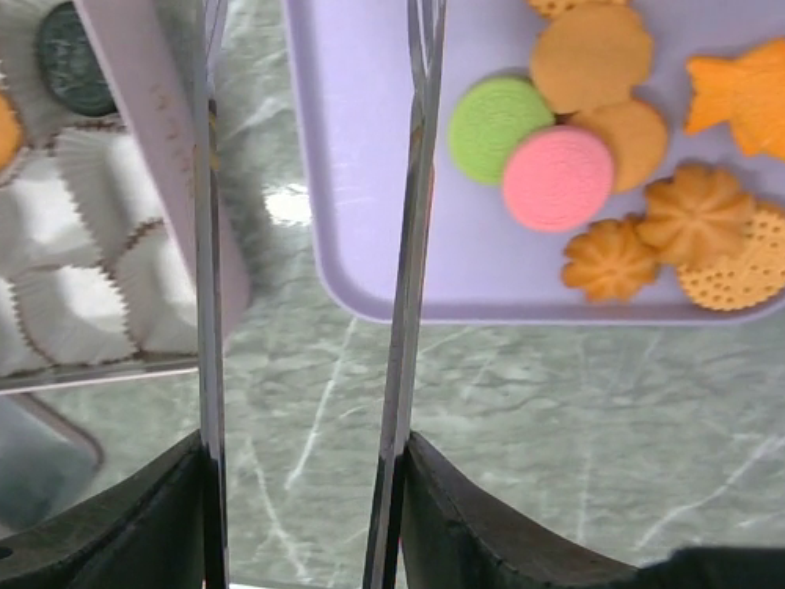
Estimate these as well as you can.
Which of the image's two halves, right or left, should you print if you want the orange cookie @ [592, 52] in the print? right
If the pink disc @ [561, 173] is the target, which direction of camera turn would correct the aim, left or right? right
